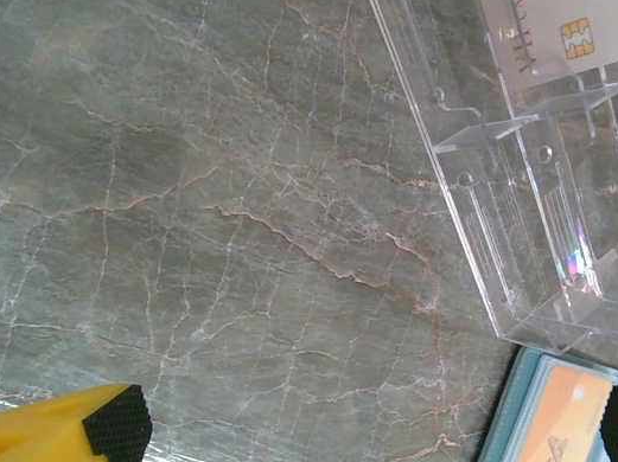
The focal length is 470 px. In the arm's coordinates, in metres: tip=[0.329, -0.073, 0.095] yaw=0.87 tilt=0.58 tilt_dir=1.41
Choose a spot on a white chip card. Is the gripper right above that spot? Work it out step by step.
White chip card: at (588, 10)
Going straight down, the gripper lands at: (261, 299)
Offset right in the picture ≈ 0.093 m
Offset up in the picture ≈ 0.094 m
Picture right, in the arm's axes = (cos(yaw), sin(yaw)) = (cos(0.87), sin(0.87)) = (0.645, 0.764)
Picture up, in the arm's axes = (-sin(yaw), cos(yaw)) = (-0.764, 0.645)
Move = offset right * picture right + offset up * picture up = 0.093 * (0.645, 0.764) + 0.094 * (-0.764, 0.645) = (-0.012, 0.132) m
Goal = tip + move = (0.329, -0.073) + (-0.012, 0.132) = (0.317, 0.059) m
Length of the move = sqrt((-0.012)^2 + 0.132^2) = 0.133 m
Lined up (within 0.02 m)? 0.133 >= 0.02, so no
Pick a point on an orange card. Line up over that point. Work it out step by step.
Orange card: at (565, 442)
Going straight down, the gripper lands at: (261, 299)
Offset right in the picture ≈ 0.150 m
Offset up in the picture ≈ -0.099 m
Picture right, in the arm's axes = (cos(yaw), sin(yaw)) = (cos(0.87), sin(0.87)) = (0.645, 0.764)
Picture up, in the arm's axes = (-sin(yaw), cos(yaw)) = (-0.764, 0.645)
Move = offset right * picture right + offset up * picture up = 0.150 * (0.645, 0.764) + (-0.099) * (-0.764, 0.645) = (0.172, 0.051) m
Goal = tip + move = (0.329, -0.073) + (0.172, 0.051) = (0.501, -0.022) m
Length of the move = sqrt(0.172^2 + 0.051^2) = 0.179 m
Lined up to begin with (within 0.02 m)? 0.179 >= 0.02, so no
